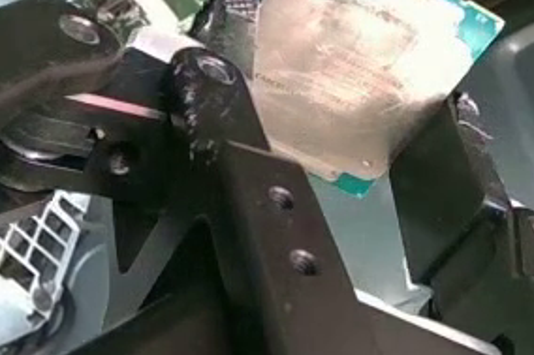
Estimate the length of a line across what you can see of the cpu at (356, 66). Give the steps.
Real size ≈ 3.9 cm
Endpoints: (257, 9), (427, 107)
Size in the image = √((427 − 257)² + (107 − 9)²) = 196 px
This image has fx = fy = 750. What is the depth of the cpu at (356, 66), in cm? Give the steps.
Distance from the camera = focal length × real size ÷ size in the image = 750 × 3.9 ÷ 196 = 14.9 cm
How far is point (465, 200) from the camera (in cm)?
13.0
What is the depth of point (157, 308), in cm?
7.5
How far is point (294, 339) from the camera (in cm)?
6.8
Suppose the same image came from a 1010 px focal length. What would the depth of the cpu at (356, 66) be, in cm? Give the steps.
Distance from the camera = focal length × real size ÷ size in the image = 1010 × 3.9 ÷ 196 = 20.1 cm
